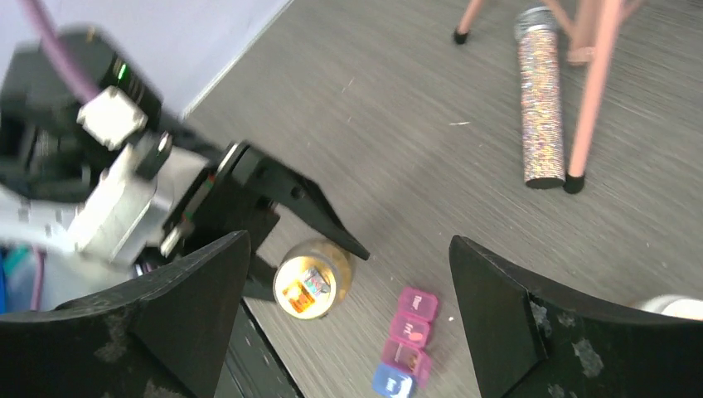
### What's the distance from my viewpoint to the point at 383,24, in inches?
It's about 22.2 in away.

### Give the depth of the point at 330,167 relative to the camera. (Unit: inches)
20.3 in from the camera.

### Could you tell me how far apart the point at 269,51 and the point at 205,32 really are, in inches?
Straight line: 5.5 in.

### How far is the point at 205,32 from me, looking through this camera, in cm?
67.1 cm from the camera.

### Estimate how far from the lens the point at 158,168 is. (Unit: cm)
16.4 cm from the camera.

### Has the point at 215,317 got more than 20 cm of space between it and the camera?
No.

